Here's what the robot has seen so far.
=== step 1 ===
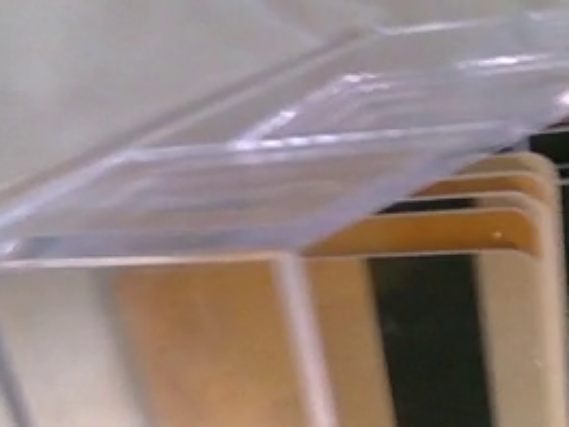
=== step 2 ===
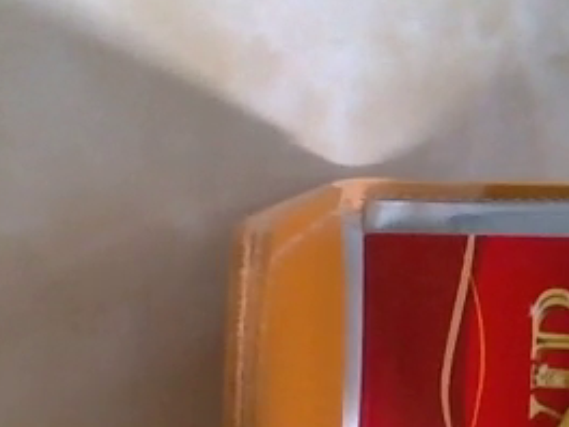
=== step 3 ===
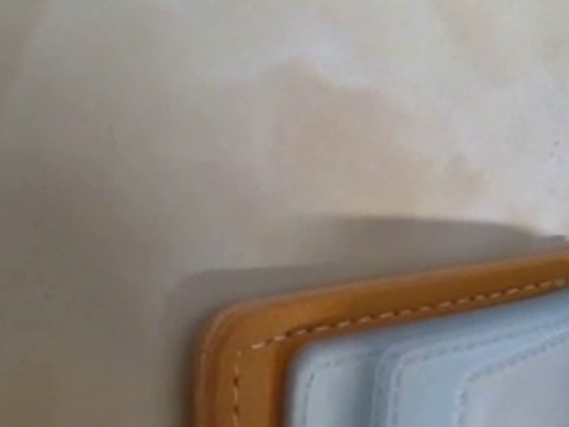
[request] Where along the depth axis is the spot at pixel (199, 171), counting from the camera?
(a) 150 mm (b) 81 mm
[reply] b
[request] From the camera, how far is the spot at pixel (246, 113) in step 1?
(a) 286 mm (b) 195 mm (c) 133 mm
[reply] c
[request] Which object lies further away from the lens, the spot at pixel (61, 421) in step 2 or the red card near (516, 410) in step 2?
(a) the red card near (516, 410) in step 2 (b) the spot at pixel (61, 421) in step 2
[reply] a
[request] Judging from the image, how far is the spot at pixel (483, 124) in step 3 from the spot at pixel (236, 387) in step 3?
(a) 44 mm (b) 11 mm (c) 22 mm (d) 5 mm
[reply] a
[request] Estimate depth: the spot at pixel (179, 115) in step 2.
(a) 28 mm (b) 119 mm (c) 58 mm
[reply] b
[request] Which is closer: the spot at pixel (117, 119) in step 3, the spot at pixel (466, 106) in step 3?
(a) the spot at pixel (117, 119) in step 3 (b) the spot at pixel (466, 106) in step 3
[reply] a
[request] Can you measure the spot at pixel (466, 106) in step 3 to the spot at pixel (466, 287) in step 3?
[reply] 21 mm
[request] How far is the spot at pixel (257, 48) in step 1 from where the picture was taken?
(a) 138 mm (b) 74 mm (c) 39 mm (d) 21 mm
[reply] a
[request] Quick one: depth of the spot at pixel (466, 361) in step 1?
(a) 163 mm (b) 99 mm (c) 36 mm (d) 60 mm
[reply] b
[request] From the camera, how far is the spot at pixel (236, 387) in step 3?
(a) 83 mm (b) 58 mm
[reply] a
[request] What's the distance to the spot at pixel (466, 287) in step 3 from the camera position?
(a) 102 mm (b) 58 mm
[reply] a
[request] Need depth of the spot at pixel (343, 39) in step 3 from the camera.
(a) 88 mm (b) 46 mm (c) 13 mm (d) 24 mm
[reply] a
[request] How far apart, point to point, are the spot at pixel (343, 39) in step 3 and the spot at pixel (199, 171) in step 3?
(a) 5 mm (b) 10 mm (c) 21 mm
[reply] c
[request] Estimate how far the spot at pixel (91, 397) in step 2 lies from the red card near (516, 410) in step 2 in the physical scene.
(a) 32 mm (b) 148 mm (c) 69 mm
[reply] c
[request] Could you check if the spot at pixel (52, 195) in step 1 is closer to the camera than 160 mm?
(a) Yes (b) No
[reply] a
